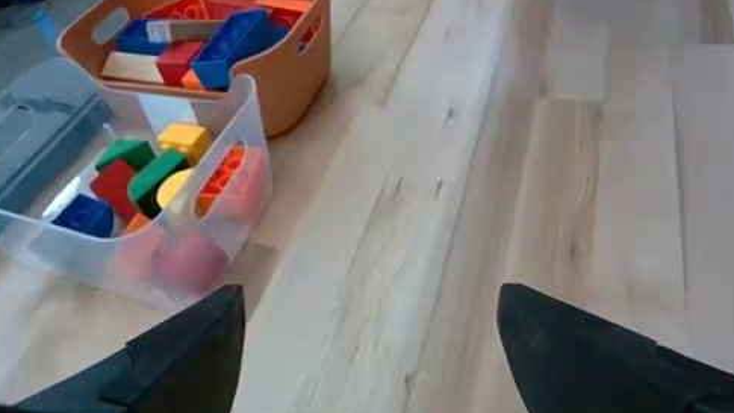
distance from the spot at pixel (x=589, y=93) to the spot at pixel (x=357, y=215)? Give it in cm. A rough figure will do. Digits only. 20
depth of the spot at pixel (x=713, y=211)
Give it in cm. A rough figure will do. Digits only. 30
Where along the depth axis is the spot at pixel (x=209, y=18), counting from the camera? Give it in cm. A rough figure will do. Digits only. 42
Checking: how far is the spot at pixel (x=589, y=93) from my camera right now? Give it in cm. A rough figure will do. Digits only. 38
